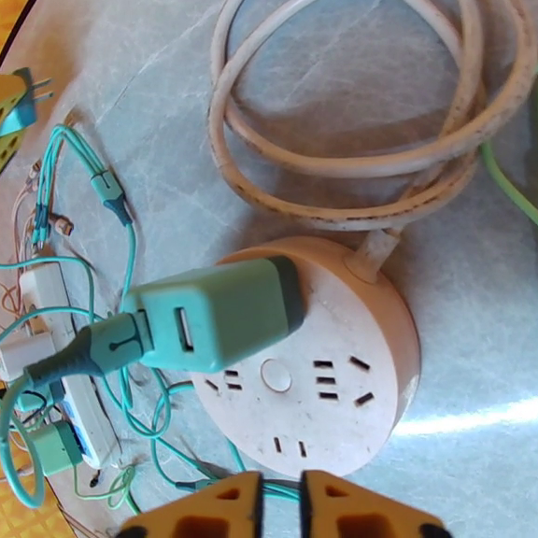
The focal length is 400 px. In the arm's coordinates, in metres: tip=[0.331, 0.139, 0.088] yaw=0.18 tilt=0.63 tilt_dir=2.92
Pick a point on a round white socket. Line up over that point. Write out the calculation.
Round white socket: pixel (318, 401)
Where the gripper would land: (366, 389)
Error right in the image ~ -0.018 m
Error up in the image ~ -0.011 m
Image right, in the arm's axes = (cos(yaw), sin(yaw)) = (cos(0.18), sin(0.18)) = (0.984, 0.179)
Image up, in the arm's axes = (-sin(yaw), cos(yaw)) = (-0.179, 0.984)
Move = error right * image right + error up * image up = -0.018 * (0.984, 0.179) + (-0.011) * (-0.179, 0.984) = (-0.016, -0.014) m
Goal = tip + move = (0.331, 0.139) + (-0.016, -0.014) = (0.315, 0.125) m
Distance to move = sqrt((-0.016)**2 + (-0.014)**2) = 0.021 m
Lined up before the move (within 0.02 m)? 0.021 >= 0.02, so no
